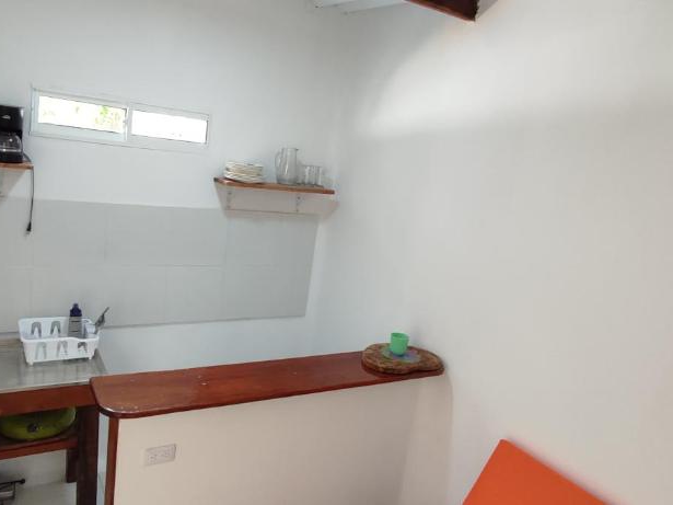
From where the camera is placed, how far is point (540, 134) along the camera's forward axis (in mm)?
1852

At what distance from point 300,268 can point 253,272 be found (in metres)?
0.31

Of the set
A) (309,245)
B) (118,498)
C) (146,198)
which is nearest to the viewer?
(118,498)

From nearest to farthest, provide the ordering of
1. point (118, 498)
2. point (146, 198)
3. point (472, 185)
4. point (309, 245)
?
1. point (118, 498)
2. point (472, 185)
3. point (146, 198)
4. point (309, 245)

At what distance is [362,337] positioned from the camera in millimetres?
2741

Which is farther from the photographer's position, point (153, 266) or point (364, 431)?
point (153, 266)

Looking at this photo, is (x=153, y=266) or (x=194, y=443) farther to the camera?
(x=153, y=266)

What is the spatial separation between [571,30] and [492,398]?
1350 millimetres

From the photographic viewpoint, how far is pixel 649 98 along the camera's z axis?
1557 millimetres

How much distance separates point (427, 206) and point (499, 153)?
432 millimetres

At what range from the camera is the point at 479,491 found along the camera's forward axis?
179cm

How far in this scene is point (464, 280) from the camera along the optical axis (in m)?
2.11

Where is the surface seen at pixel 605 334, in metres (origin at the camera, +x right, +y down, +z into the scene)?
(0.85, 0.26, 1.65)

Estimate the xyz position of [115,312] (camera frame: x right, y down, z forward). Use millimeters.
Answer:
(-1145, 311, 2524)

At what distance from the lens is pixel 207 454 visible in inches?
69.4

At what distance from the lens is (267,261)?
295 centimetres

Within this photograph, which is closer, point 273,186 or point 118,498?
point 118,498

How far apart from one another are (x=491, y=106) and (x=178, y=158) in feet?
5.02

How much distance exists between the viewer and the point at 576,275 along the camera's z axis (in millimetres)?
1731

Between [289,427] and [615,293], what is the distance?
4.04 ft

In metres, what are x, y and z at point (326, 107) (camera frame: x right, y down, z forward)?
(-0.06, -0.85, 2.96)

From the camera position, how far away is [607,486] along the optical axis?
164 cm

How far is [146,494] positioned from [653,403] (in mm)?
1620
